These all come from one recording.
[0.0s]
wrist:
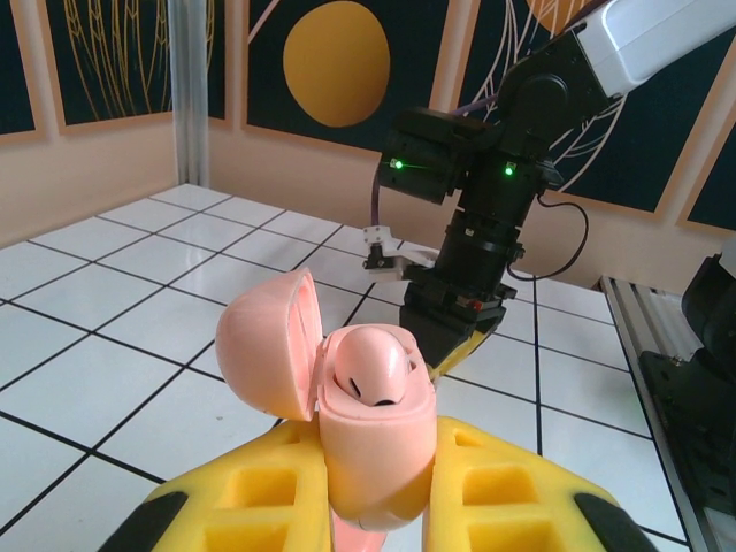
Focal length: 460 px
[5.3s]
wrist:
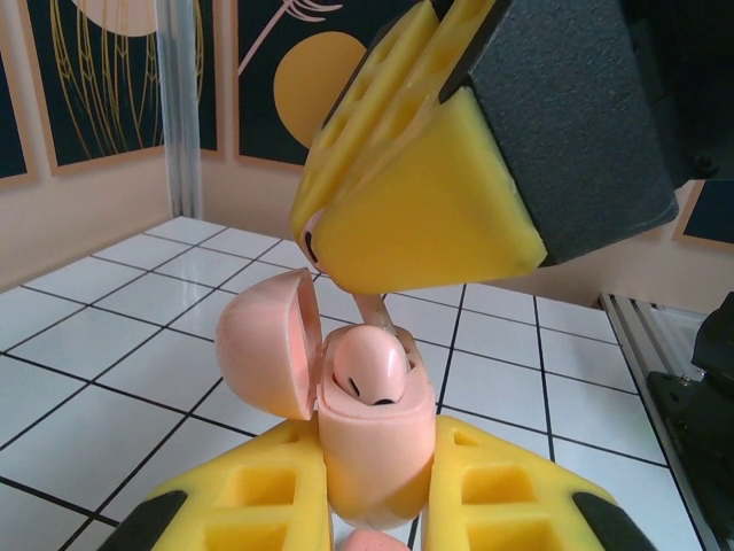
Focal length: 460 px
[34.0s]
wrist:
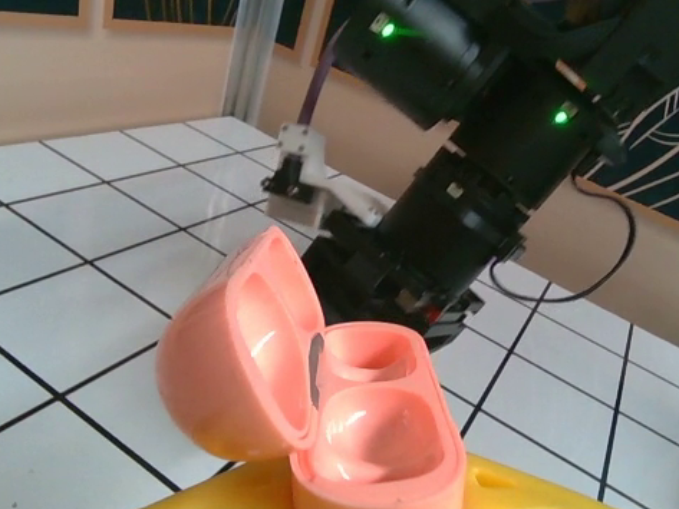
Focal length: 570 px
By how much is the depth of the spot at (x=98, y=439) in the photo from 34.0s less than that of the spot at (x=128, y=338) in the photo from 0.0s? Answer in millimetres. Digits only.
104
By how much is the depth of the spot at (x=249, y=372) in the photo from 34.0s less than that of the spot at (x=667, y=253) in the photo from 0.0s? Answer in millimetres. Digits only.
601
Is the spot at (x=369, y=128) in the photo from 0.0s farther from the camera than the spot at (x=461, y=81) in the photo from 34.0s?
yes
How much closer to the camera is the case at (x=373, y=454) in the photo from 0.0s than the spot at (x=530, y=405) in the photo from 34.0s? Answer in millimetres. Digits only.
371
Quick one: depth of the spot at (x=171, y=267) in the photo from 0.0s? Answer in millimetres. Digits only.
534
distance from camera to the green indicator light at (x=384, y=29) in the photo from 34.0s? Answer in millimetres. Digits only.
240
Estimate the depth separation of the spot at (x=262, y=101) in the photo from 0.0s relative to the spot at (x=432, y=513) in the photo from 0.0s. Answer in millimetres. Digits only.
700
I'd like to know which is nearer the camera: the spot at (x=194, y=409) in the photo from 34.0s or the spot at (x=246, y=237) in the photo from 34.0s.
spot at (x=194, y=409) in the photo from 34.0s
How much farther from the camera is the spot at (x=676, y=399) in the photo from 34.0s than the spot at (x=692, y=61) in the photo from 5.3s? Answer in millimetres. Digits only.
427
